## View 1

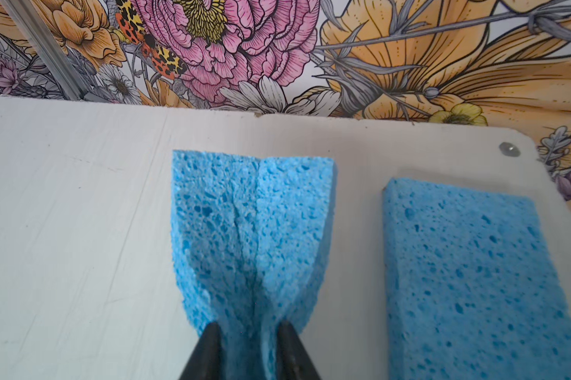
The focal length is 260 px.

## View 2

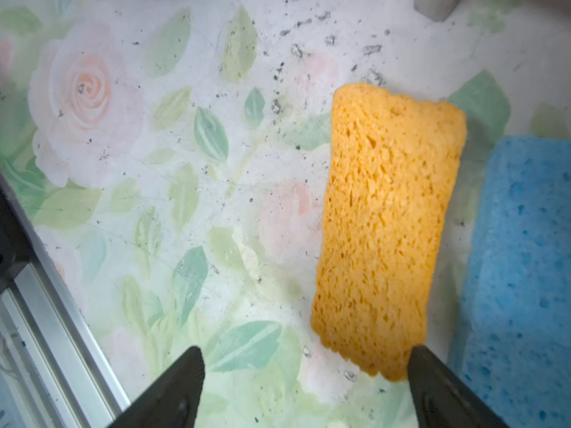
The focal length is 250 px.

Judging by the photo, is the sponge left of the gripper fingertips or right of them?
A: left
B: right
B

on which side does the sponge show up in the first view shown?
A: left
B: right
B

